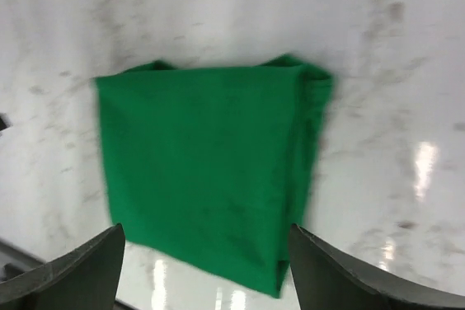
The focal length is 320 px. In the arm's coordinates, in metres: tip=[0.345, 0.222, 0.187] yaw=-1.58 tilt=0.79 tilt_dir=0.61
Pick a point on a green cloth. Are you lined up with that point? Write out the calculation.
Green cloth: pixel (209, 147)
Where the gripper would land if lowered straight down: (296, 174)
Offset right in the image ~ -0.079 m
Offset up in the image ~ 0.020 m
Image right, in the arm's axes = (cos(yaw), sin(yaw)) = (cos(-1.58), sin(-1.58)) = (-0.009, -1.000)
Image up, in the arm's axes = (-sin(yaw), cos(yaw)) = (1.000, -0.009)
Move = offset right * image right + offset up * image up = -0.079 * (-0.009, -1.000) + 0.020 * (1.000, -0.009) = (0.021, 0.079) m
Goal = tip + move = (0.345, 0.222) + (0.021, 0.079) = (0.366, 0.301) m
Distance to move = sqrt(0.021**2 + 0.079**2) = 0.082 m
Lined up (within 0.02 m)? 0.082 >= 0.02, so no
